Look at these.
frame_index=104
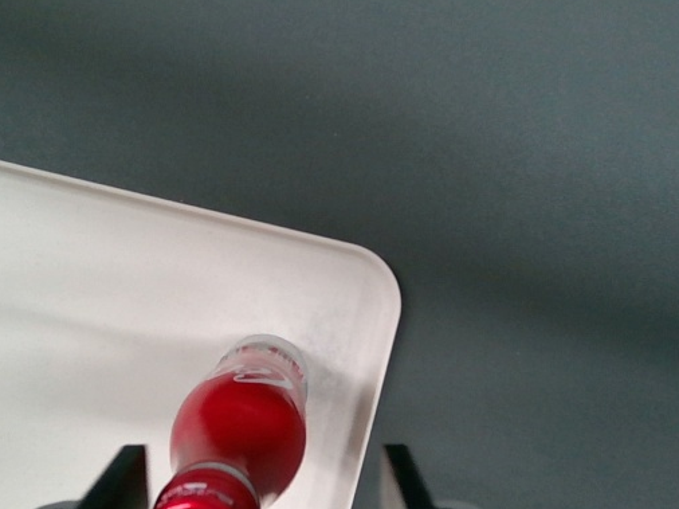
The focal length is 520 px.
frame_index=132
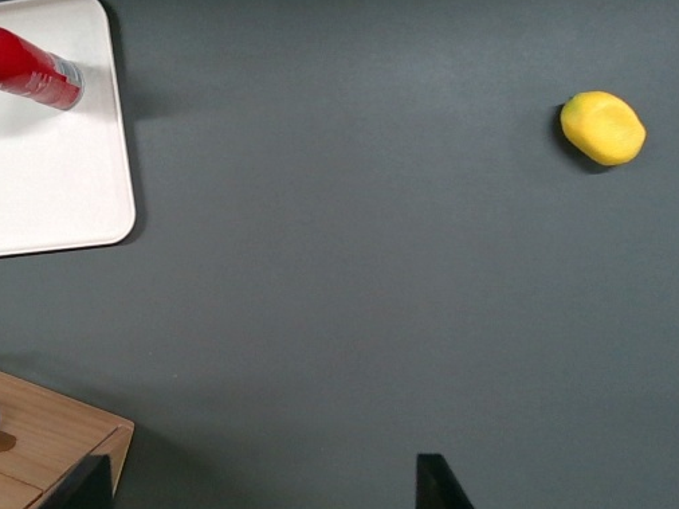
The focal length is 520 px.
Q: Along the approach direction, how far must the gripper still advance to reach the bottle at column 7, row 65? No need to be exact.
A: Still 305 mm.
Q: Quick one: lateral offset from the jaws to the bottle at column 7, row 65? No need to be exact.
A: Approximately 231 mm left.
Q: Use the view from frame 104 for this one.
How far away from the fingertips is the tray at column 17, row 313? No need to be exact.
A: 218 mm, roughly.
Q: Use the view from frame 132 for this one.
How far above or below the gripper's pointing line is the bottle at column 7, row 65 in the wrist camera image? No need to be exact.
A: Move 203 mm up.
